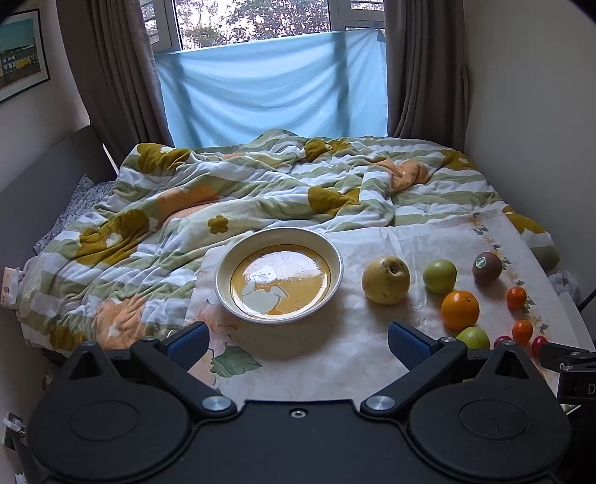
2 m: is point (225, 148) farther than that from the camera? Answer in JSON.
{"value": false}
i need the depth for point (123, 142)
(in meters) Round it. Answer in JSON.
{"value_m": 1.24}
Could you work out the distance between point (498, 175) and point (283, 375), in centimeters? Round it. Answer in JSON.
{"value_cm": 128}
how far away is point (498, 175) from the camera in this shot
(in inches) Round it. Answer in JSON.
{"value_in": 39}
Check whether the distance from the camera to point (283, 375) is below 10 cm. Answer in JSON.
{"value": false}
